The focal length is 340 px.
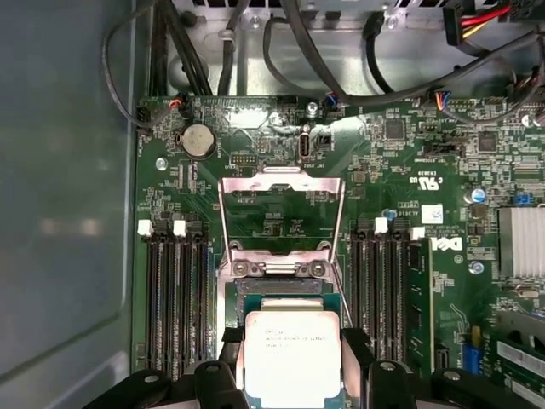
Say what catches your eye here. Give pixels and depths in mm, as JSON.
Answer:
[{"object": "cpu cover", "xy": [281, 181], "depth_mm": 160}]

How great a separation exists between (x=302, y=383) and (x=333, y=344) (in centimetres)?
2.1

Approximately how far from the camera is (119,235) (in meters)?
0.197

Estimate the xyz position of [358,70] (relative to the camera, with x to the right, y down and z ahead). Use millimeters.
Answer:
(59, -94, 228)

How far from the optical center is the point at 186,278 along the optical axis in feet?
0.672

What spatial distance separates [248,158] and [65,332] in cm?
13.1

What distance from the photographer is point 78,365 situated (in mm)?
155

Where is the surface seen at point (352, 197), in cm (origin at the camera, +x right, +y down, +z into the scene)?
(4.9, -0.7, 20.9)

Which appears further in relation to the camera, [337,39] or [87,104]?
[337,39]

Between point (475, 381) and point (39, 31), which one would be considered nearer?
point (475, 381)

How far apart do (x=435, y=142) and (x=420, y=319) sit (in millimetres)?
108

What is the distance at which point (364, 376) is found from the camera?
108mm

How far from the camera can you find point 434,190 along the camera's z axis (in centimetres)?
20.8

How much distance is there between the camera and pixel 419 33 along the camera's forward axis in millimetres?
229

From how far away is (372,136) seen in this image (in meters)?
0.211

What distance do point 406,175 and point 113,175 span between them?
17.4 cm

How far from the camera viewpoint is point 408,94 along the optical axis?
20.4cm

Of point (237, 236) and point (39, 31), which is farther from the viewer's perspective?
point (237, 236)
